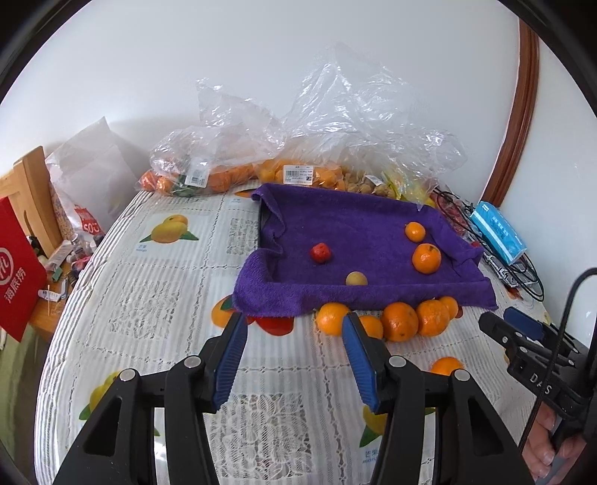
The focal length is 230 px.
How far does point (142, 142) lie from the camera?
0.41 m

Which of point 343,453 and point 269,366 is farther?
point 269,366

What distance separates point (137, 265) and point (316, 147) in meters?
0.33

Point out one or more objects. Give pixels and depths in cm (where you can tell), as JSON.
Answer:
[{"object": "blue tissue pack", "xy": [498, 231]}, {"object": "small red fruit", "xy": [320, 253], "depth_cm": 26.6}, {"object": "red bag", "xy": [19, 272]}, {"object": "purple towel", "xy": [336, 228], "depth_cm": 33.9}, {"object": "wooden chair", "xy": [34, 194]}, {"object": "small yellow fruit", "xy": [355, 279], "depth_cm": 24.0}]

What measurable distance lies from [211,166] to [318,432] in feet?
1.19

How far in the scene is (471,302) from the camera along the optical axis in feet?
0.85

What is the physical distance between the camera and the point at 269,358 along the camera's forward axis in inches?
7.43

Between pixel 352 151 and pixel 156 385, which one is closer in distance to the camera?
pixel 156 385

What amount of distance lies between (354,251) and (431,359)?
17.2cm

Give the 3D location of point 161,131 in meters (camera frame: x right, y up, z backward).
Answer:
(-0.308, 0.297, -0.407)

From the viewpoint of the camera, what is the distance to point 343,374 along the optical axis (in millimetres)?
185

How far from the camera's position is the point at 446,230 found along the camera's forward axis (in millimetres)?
343

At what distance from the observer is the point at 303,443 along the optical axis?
13.5 cm

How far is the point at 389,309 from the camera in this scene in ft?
0.70

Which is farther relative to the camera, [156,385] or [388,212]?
[388,212]

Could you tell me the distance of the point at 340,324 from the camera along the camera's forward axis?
200mm

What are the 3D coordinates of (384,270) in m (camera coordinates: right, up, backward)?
(0.119, -0.015, -0.287)

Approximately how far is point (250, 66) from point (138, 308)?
18.72 inches
